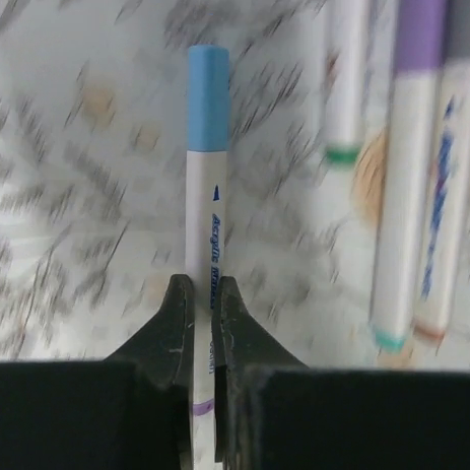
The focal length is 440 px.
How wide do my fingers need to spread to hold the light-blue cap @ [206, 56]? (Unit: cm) About 1.2cm.
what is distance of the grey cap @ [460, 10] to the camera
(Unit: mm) About 123mm.
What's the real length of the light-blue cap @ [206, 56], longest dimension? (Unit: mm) About 30mm.
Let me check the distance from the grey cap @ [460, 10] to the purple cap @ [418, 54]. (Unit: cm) About 1.6cm.
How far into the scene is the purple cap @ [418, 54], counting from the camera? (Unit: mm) About 127mm.
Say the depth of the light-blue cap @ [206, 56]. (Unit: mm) About 124mm.
